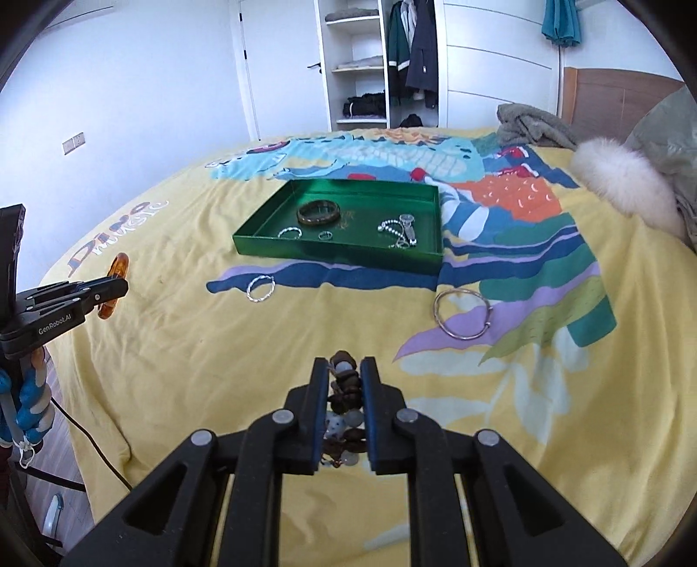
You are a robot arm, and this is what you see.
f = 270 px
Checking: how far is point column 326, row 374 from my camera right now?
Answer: It's roughly 10.1 cm from the lens.
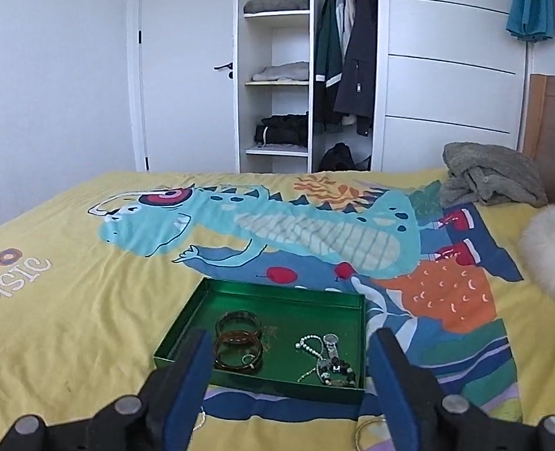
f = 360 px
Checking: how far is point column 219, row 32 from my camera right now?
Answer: It's roughly 219.8 cm from the lens.
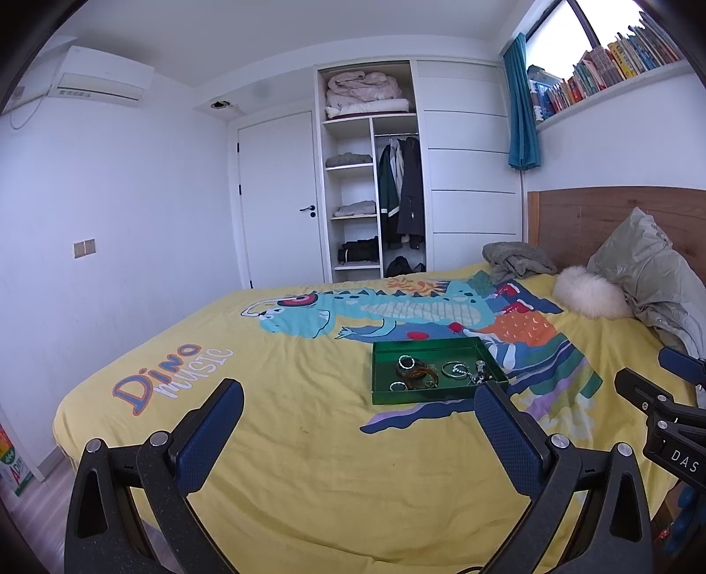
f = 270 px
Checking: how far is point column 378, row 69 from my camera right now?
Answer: It's roughly 152.7 cm from the lens.
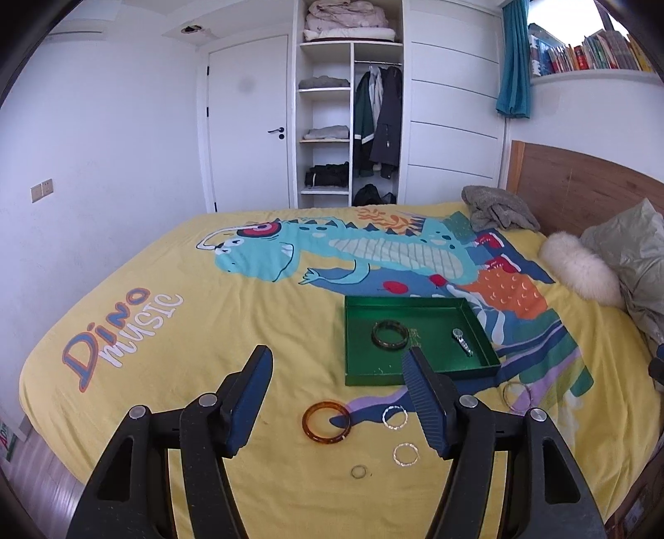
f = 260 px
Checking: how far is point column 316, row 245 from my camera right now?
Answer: It's roughly 87.3 cm from the lens.
